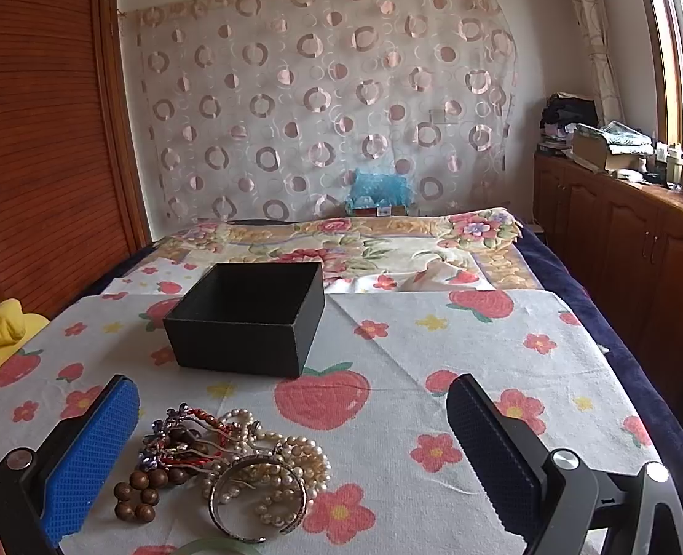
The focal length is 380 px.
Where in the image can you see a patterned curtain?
(327, 106)

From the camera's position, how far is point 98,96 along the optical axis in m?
1.082

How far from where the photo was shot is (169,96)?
1969 millimetres

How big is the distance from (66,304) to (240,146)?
4.789ft

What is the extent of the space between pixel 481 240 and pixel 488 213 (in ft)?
0.627

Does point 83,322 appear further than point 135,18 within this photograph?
No

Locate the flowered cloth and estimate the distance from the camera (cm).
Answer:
(419, 352), 35.0 cm

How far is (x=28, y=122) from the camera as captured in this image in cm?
75.8

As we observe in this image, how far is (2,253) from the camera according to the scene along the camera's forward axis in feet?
2.302

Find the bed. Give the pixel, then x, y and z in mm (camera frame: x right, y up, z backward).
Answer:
[358,241], at (62, 133, -1402)

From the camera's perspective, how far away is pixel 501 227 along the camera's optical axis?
4.414 ft

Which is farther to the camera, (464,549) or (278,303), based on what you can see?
(278,303)

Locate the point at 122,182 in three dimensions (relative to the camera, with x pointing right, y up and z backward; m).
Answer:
(-0.861, 0.382, -1.292)

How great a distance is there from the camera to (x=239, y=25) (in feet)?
5.879

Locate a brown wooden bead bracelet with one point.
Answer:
(139, 499)

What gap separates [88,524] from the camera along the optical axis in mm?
175

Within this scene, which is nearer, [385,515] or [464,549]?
[464,549]

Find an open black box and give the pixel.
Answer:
(250, 324)

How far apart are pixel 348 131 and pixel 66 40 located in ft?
5.138

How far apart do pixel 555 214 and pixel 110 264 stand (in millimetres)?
2187

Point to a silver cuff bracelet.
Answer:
[257, 499]

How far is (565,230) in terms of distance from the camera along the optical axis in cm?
175.6

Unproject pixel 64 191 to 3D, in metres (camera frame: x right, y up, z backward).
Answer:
(-0.883, 0.283, -0.961)
